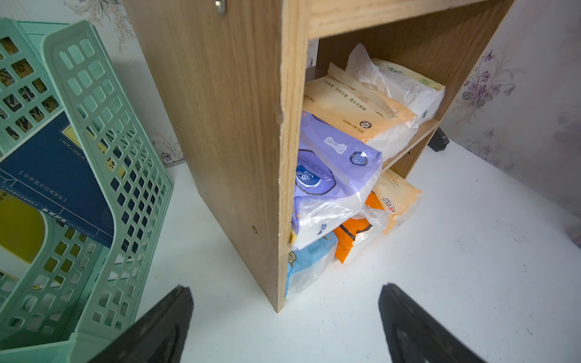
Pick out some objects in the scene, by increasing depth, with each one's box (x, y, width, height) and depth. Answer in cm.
purple plastic package: [291, 111, 91, 138]; 15.7 cm
white plastic package: [346, 44, 99, 84]; 24.0 cm
white plastic package: [285, 232, 52, 67]; 26.4 cm
orange plastic package: [333, 192, 56, 71]; 27.7 cm
wooden shelf: [382, 119, 57, 51]; 29.7 cm
green plastic basket: [0, 21, 173, 342]; 30.4 cm
orange plastic package: [373, 169, 49, 65]; 34.8 cm
black plastic object: [428, 127, 21, 25]; 53.6 cm

